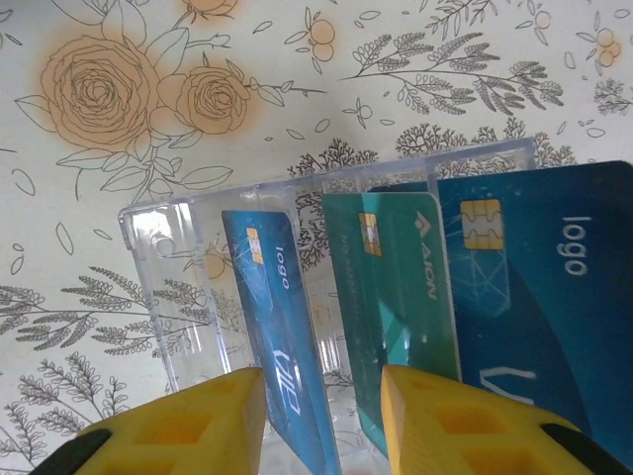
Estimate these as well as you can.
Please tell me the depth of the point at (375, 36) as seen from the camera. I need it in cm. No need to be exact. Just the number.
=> 16
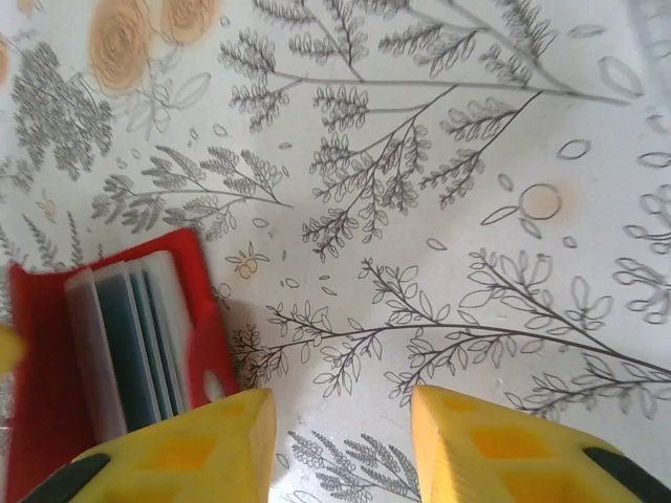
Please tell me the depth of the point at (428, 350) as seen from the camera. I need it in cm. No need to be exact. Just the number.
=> 12
